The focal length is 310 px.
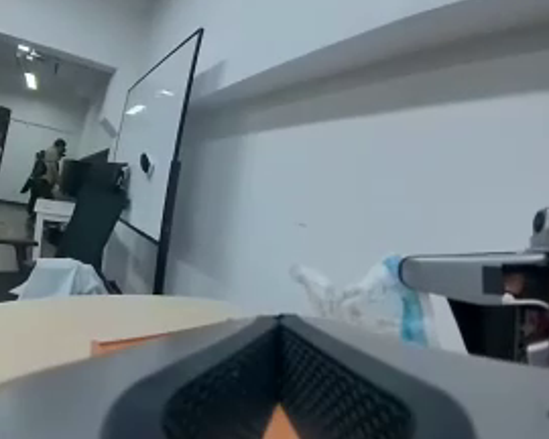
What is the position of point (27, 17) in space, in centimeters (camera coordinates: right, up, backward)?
(-220.9, 169.7, -190.0)

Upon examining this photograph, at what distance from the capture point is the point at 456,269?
19.5 cm

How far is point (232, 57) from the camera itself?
1.126 metres

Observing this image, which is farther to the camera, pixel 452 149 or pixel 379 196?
pixel 379 196

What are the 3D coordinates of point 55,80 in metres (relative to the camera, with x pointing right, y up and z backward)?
(-3.425, 2.056, -3.854)

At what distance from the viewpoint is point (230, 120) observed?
1.400 meters

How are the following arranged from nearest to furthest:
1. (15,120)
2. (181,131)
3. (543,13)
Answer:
(543,13), (181,131), (15,120)

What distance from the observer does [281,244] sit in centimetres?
105.3

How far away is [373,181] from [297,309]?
463 mm

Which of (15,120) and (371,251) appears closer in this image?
(371,251)

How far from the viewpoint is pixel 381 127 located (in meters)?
0.783

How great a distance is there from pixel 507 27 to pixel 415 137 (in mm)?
336

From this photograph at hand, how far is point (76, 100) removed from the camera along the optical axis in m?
4.133

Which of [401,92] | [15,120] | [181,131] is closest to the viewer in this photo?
[401,92]

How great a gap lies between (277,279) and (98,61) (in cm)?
271.7

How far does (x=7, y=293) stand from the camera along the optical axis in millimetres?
1154

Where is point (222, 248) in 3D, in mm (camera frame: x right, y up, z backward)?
(-225, -131, -1336)

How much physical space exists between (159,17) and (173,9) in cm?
41.7

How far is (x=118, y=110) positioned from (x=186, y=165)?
4.873 ft

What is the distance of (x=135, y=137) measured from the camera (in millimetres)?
1599

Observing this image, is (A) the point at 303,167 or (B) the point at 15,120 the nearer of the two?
(A) the point at 303,167

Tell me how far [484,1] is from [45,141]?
5.363 m

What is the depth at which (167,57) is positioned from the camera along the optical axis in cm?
137.7
